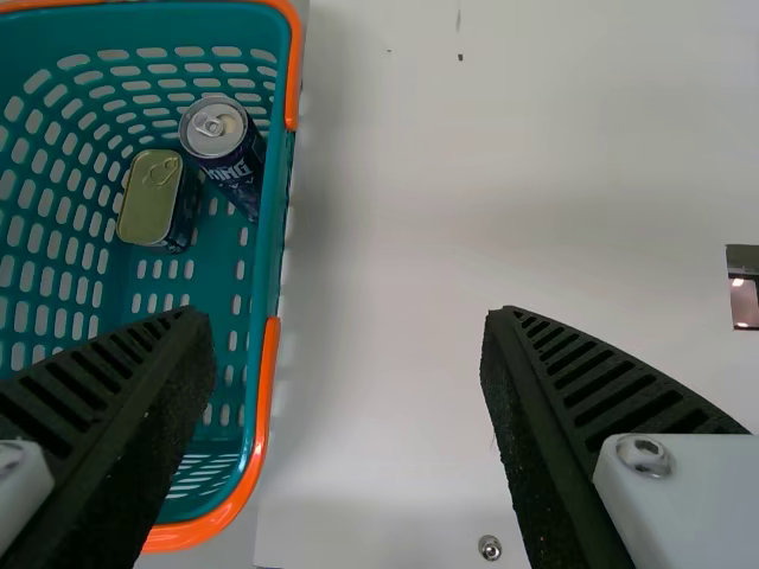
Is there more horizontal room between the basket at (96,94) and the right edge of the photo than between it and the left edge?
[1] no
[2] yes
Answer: [2] yes
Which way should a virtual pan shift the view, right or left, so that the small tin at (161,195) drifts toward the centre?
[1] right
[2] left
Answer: [2] left
